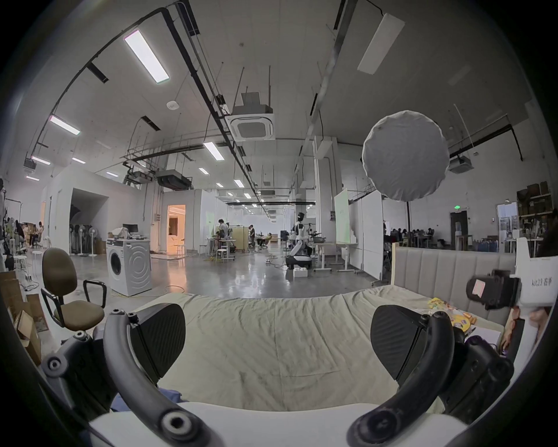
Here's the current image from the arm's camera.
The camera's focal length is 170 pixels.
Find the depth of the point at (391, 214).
approx. 8.58 meters

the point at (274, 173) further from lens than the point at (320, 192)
yep

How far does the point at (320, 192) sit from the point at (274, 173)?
approx. 3.43 meters

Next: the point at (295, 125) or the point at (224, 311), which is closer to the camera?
the point at (224, 311)

